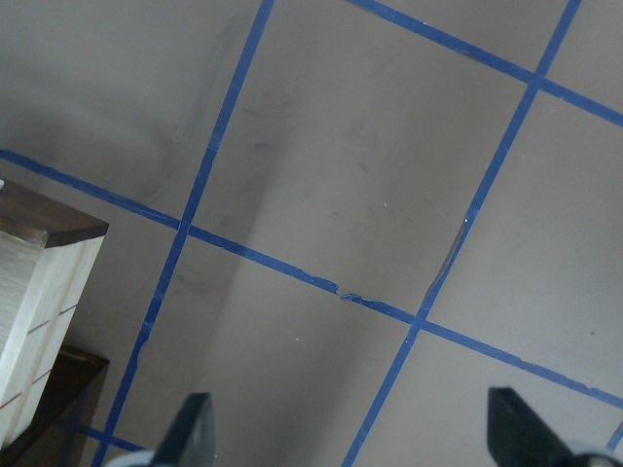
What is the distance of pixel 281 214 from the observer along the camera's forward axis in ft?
1.355

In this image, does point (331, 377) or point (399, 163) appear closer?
point (399, 163)

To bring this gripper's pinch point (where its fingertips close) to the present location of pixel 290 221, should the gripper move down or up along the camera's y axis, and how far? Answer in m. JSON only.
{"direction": "up", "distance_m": 0.069}

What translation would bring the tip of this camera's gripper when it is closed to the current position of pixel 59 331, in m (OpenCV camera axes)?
(-0.190, 0.010, 0.153)

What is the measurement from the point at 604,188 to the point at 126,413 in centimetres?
50.7

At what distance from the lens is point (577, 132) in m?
0.395

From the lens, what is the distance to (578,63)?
38.4cm

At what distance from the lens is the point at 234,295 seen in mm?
429

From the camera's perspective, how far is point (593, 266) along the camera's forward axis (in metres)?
0.419

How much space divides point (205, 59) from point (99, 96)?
10.0cm

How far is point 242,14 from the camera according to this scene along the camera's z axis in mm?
380

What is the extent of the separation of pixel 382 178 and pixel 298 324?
0.160 m

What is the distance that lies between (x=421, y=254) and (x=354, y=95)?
0.512 ft

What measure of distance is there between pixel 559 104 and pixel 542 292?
0.563 ft

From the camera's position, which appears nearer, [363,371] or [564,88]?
[564,88]

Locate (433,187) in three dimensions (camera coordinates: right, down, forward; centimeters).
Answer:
(10.5, -3.9, 40.6)

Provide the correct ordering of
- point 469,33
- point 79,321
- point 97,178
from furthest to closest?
point 79,321
point 97,178
point 469,33

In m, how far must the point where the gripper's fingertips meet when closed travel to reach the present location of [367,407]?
0.315

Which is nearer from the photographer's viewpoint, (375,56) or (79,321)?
(375,56)

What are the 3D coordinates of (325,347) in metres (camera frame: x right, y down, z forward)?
(0.008, 0.114, 0.438)

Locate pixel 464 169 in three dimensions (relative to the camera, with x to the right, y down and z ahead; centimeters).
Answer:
(13.2, -5.5, 40.3)

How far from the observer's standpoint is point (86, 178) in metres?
0.409

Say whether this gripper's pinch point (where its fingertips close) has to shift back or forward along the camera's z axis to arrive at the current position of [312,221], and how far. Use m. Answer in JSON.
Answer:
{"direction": "forward", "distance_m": 0.254}

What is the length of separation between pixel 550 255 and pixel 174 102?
36.8 centimetres

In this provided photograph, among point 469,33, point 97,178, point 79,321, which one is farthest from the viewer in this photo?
point 79,321

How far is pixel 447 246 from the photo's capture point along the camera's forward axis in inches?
16.41

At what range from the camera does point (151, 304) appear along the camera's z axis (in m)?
0.432
